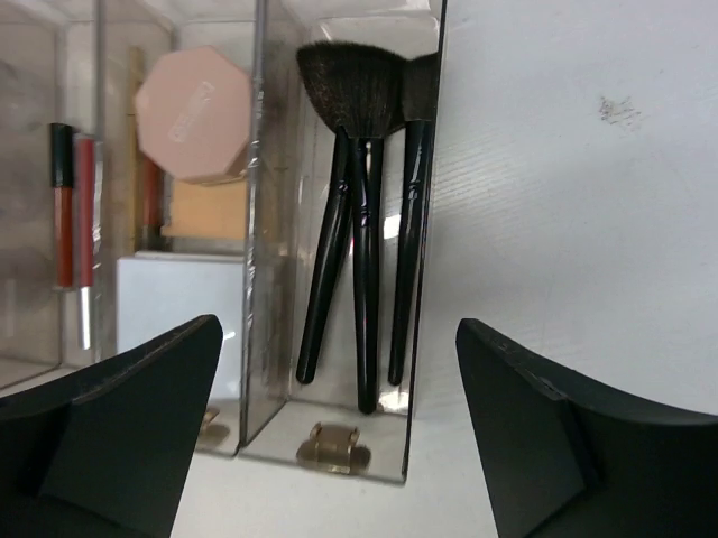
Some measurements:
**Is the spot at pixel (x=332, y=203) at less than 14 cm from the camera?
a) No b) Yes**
a

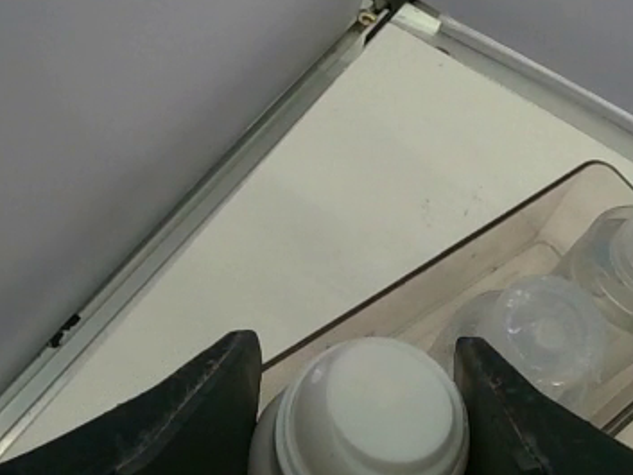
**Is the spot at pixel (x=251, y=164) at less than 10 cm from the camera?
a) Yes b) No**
b

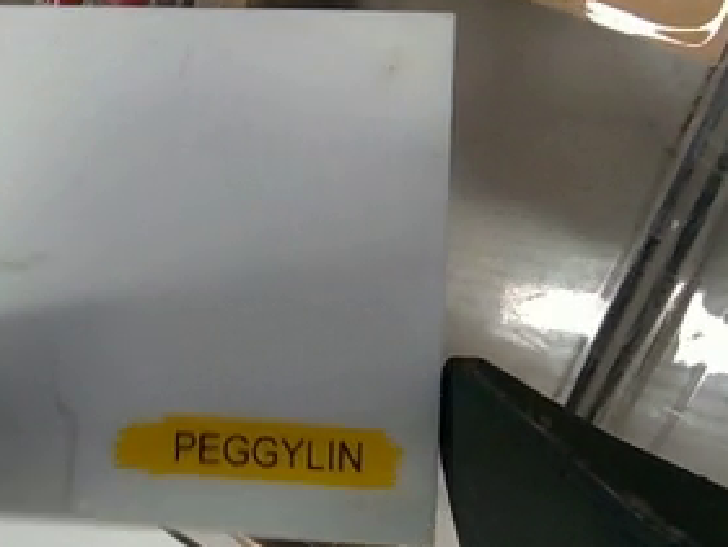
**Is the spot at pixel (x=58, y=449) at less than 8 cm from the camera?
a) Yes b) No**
b

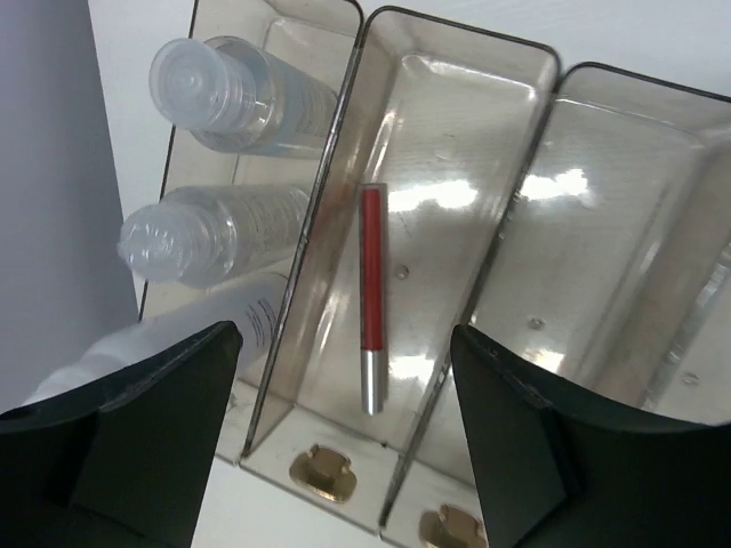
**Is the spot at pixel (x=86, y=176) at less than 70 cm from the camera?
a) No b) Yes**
b

